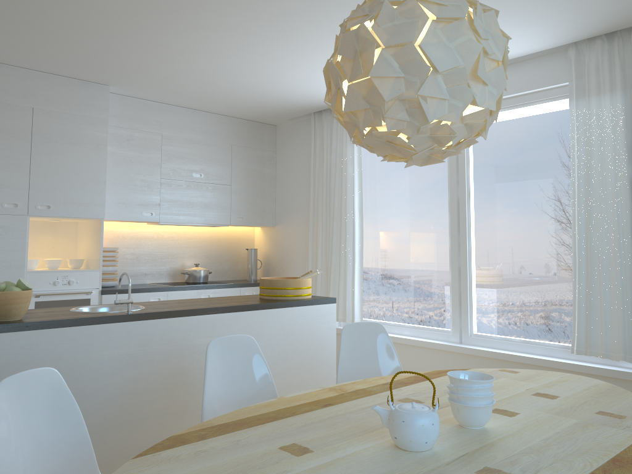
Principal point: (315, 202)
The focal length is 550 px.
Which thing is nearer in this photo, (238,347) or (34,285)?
(238,347)

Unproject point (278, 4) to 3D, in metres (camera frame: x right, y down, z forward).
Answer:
(-0.22, -1.14, 3.16)

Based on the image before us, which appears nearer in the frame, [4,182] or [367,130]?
[367,130]

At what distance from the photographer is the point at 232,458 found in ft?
4.86

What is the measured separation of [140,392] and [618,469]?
2.29m

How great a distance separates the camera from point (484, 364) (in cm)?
415

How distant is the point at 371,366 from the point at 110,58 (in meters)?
2.90

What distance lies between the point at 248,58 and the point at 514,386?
9.45ft

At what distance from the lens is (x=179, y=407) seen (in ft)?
9.98

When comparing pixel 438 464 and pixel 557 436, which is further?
pixel 557 436

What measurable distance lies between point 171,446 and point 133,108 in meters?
4.05

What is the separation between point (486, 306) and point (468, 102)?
296 cm

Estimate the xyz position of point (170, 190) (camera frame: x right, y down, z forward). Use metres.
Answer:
(-1.40, -0.12, 5.28)

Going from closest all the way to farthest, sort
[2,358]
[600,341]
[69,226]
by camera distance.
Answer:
1. [2,358]
2. [600,341]
3. [69,226]

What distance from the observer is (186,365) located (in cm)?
309

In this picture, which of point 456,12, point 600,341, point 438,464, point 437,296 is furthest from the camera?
point 437,296

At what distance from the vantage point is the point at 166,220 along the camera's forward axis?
5.23 metres

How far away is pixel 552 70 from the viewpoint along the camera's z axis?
3.91 m

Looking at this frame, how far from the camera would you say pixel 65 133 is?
445 centimetres

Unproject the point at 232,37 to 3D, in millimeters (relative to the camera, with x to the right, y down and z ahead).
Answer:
(-555, -1101, 3655)

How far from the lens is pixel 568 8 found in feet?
10.5

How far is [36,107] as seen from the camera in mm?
4316

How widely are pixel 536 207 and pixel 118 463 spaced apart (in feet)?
10.5
